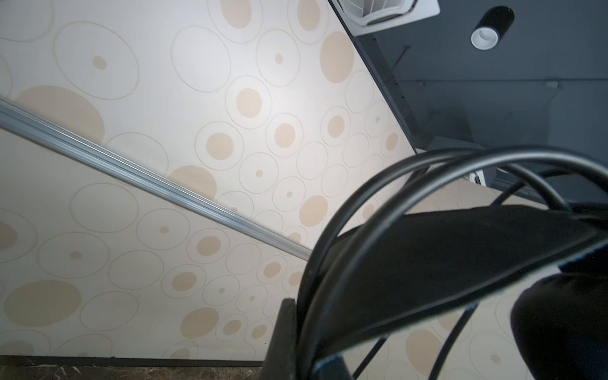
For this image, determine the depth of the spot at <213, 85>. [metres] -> 0.432 m.
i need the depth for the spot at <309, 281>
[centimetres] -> 8.3 cm.
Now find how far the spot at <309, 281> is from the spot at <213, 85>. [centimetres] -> 45.7 cm.
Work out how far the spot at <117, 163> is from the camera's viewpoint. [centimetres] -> 38.1 cm.
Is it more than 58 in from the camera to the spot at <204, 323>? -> No.
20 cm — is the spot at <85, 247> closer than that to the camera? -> No.
